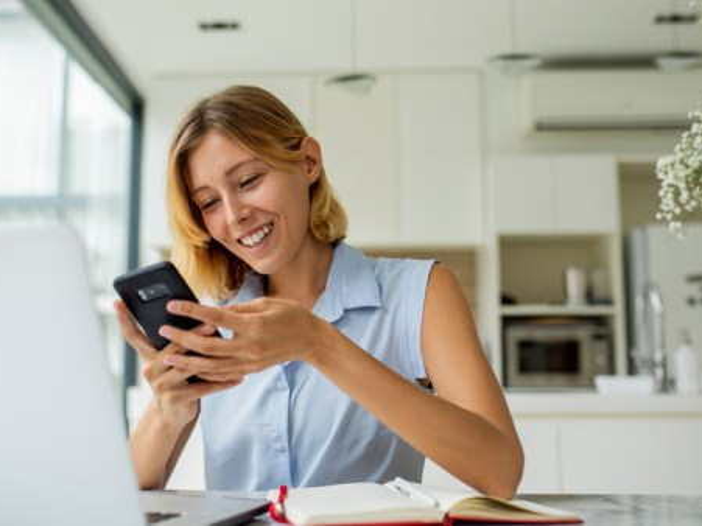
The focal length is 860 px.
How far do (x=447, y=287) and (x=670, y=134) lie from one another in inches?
147

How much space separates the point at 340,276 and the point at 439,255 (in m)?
3.35

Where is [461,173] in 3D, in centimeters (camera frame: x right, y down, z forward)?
(60, -49, 473)

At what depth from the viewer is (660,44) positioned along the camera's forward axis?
4547 mm

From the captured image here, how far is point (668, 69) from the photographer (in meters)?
3.92

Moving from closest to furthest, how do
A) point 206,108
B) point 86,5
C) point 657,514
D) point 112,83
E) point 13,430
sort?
point 13,430 < point 657,514 < point 206,108 < point 86,5 < point 112,83

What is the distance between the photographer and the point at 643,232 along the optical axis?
14.6ft

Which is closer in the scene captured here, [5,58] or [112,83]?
[5,58]

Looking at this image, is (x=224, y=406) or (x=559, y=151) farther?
(x=559, y=151)

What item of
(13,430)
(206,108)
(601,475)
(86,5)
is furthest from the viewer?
(86,5)

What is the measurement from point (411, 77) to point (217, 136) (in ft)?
11.6

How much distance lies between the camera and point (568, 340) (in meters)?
4.42

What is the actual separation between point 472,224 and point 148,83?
1963 mm

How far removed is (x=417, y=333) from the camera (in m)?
1.42

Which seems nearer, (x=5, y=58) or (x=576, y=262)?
(x=5, y=58)

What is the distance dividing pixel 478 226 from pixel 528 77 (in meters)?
0.84

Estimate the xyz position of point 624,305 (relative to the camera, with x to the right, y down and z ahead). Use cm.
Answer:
(147, 23, 469)

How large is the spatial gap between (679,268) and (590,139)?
88 cm

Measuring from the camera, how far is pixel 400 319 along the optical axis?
1442mm

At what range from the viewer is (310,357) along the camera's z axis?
41.4 inches

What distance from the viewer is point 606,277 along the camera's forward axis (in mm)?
4620

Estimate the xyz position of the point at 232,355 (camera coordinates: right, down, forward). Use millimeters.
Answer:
(-135, 106, 973)

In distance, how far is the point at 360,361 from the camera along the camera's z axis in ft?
3.54
